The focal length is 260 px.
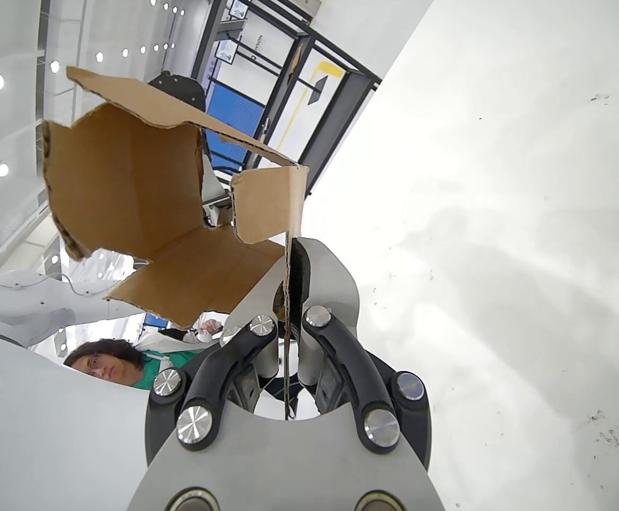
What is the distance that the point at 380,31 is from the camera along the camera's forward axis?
1.816 m

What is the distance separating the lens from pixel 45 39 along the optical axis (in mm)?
2671

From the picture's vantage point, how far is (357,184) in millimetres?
493

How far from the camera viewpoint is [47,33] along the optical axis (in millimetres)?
2654

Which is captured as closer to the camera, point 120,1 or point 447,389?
point 447,389

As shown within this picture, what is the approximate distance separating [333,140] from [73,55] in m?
4.571

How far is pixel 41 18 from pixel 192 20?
256.9cm

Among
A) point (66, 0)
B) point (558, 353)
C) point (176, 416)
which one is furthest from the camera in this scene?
point (66, 0)

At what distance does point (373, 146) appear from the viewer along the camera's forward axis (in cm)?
47.6

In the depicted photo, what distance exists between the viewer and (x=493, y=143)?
27.2cm

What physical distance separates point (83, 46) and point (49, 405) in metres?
5.323

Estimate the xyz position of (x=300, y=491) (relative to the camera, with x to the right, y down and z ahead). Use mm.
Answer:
(-2, 47, 50)

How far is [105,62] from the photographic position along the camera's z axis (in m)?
3.751

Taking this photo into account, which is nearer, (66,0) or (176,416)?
(176,416)

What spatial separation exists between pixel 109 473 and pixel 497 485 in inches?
16.84

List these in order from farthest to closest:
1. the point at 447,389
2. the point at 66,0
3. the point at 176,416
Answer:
the point at 66,0 > the point at 447,389 > the point at 176,416

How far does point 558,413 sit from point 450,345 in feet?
0.328

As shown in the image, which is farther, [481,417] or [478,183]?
[478,183]

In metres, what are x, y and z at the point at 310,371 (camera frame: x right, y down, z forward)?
(-0.001, 0.043, 0.095)

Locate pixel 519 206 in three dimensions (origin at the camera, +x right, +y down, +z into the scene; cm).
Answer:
(20.0, -4.6, 23.6)

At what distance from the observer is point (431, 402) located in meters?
0.267

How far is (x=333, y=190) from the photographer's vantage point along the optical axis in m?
0.579

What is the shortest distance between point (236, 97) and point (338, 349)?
11.878 feet
